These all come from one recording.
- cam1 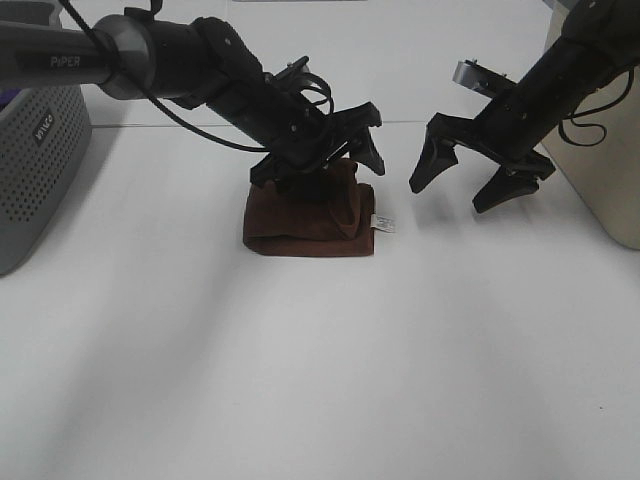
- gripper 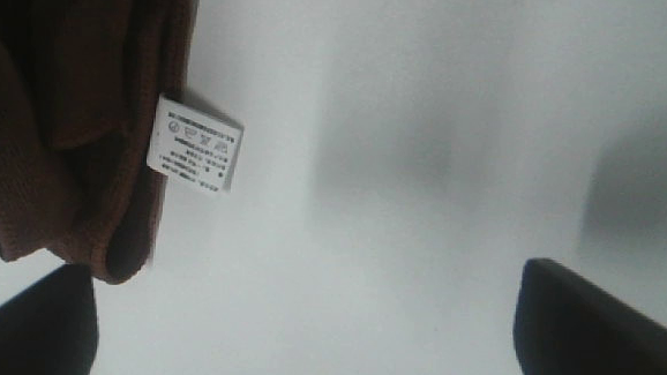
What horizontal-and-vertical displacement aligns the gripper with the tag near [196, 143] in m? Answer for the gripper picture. left by 0.034, then up by 0.008
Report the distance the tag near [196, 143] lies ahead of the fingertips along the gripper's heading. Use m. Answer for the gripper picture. 0.077
